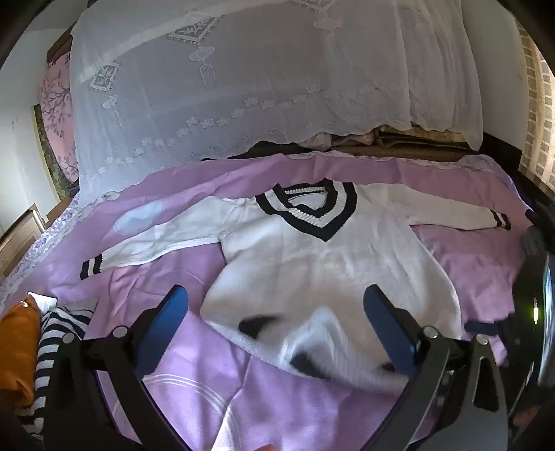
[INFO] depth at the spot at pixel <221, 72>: 23.3 in.
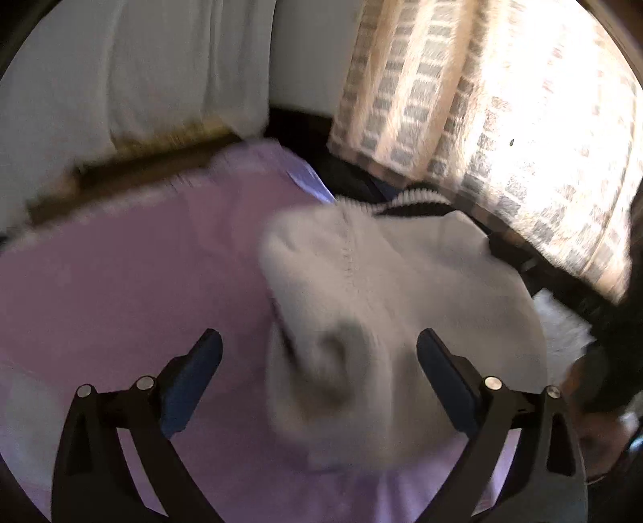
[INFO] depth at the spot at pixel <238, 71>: 19.7 in.
